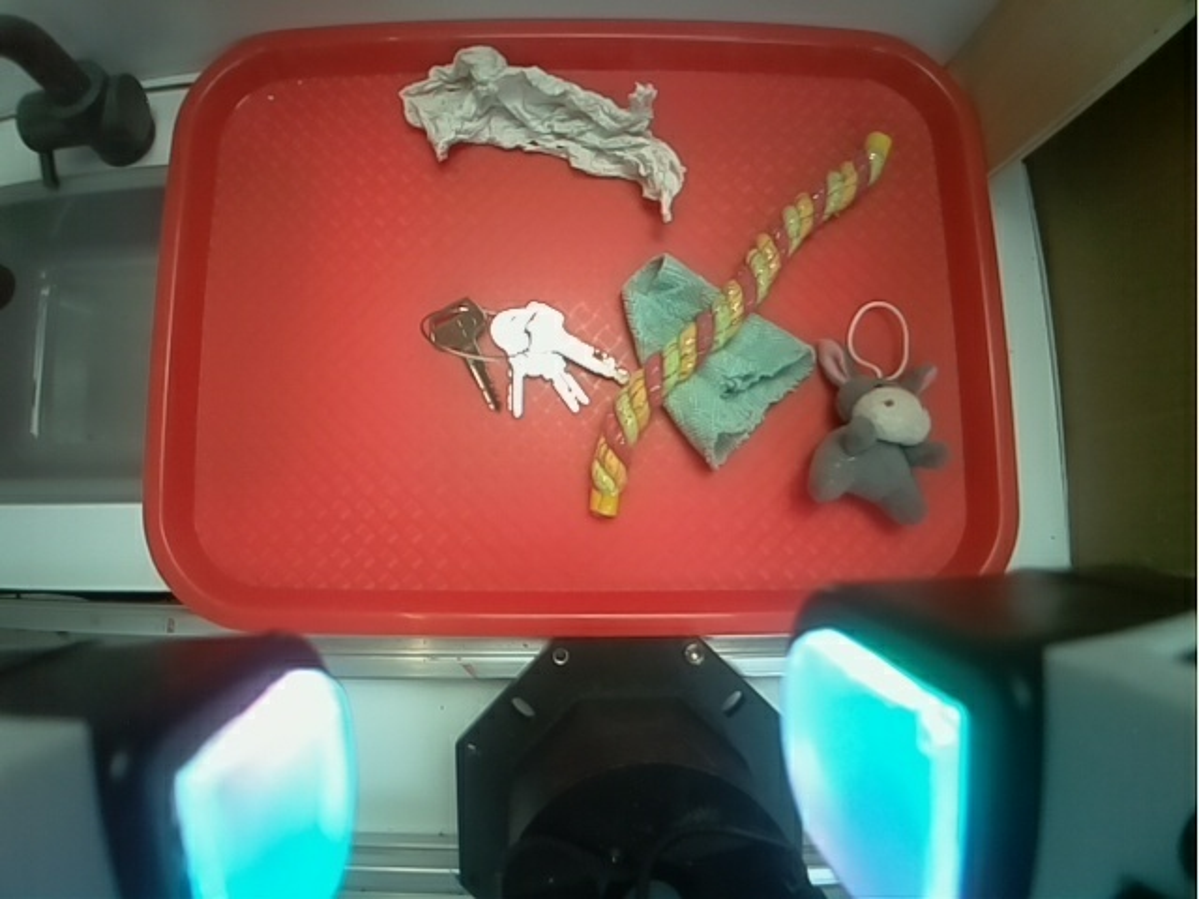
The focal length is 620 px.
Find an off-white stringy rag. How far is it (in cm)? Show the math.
Pixel: (546, 113)
Edges: (409, 86), (678, 159)
Apparent span = sqrt((678 - 409)**2 + (159 - 86)**2) = 279 px
Real span ~ 14.1 cm
Distance = focal length * real span / apparent span = 620 * 14.1 / 279 = 31.3 cm
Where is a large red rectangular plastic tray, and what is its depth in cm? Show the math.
Pixel: (338, 525)
Edges: (156, 329), (1001, 329)
Apparent span = 1001 - 156 = 845 px
Real span ~ 40.8 cm
Distance = focal length * real span / apparent span = 620 * 40.8 / 845 = 29.9 cm
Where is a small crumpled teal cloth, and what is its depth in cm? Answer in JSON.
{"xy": [722, 384], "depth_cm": 28.0}
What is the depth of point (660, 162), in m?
0.295
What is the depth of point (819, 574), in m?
0.289
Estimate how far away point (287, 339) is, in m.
0.297
